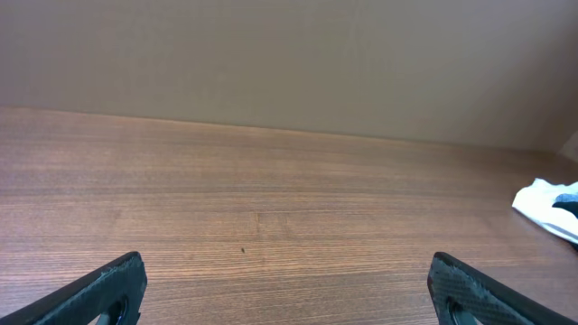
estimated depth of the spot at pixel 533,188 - 60.0 centimeters
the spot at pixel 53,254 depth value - 27.9 centimeters
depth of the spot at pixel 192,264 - 29.8 centimeters
